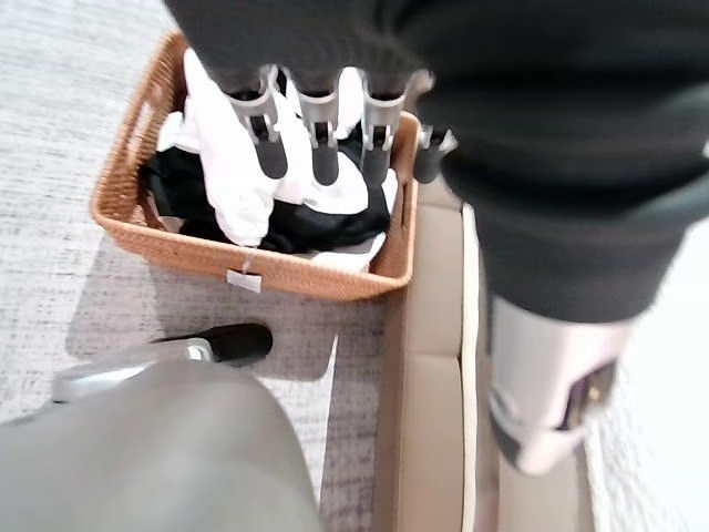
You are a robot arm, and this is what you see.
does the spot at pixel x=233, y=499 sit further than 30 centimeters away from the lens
no
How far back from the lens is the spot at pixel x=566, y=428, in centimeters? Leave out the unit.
7.8
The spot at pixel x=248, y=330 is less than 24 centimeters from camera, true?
no
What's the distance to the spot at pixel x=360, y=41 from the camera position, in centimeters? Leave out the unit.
6.9
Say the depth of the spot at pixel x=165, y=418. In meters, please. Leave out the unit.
0.209
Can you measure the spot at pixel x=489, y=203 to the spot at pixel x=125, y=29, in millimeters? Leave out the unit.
863
